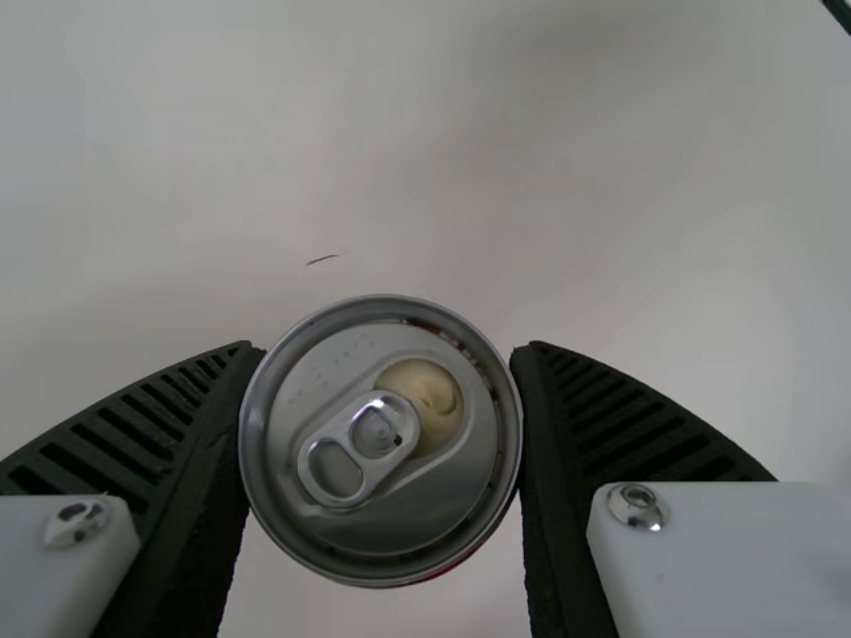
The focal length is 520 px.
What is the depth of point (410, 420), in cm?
9.9
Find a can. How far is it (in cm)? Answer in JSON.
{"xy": [382, 411], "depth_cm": 10.0}
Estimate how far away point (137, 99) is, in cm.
32.2
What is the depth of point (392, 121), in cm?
33.0
